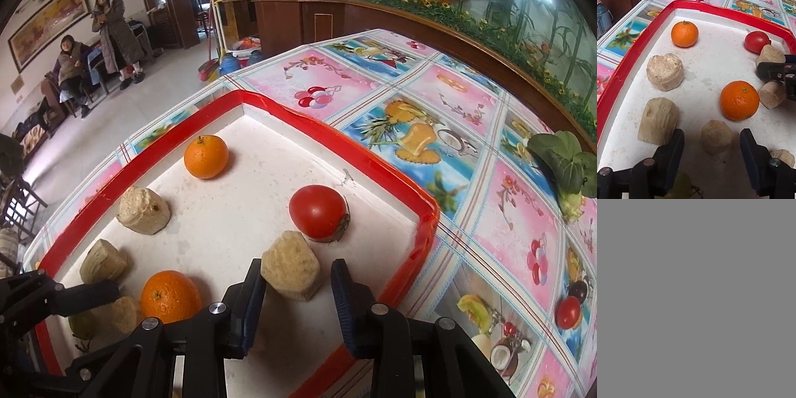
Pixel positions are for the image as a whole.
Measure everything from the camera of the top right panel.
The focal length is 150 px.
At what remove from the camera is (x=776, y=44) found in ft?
0.705

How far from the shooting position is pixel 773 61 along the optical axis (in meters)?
0.150

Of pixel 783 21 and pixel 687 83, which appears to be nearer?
pixel 687 83

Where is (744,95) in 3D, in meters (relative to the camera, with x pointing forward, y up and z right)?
(0.123, 0.003, 0.039)

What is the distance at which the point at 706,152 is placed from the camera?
0.125 meters

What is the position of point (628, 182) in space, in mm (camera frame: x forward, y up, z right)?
(67, -44, -37)

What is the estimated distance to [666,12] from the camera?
19.5cm

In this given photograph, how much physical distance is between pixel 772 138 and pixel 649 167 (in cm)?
11.7

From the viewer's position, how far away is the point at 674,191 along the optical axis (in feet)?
0.296

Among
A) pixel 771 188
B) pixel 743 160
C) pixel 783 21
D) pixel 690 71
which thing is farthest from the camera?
pixel 783 21

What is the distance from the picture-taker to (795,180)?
0.061 m

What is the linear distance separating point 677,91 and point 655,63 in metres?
0.036

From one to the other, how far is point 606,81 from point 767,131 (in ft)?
0.589

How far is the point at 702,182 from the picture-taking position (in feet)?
0.368

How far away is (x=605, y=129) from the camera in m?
0.121

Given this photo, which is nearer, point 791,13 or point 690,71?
point 690,71

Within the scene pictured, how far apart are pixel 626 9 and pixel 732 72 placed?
1.465 meters

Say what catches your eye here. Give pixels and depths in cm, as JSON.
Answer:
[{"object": "red tomato", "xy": [756, 41], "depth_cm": 17.5}, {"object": "green grape", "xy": [680, 188], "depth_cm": 9.2}]
